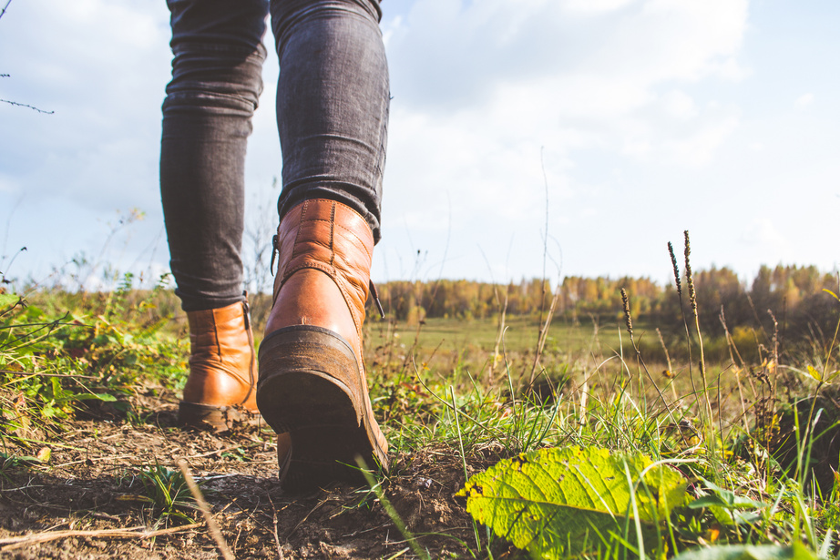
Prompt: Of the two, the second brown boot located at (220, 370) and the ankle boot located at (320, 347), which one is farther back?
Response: The second brown boot

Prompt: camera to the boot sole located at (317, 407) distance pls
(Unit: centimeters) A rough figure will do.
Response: Around 46 cm

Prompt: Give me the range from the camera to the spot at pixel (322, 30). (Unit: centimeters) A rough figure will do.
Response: Around 56 cm

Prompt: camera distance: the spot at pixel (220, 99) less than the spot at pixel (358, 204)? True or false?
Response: False

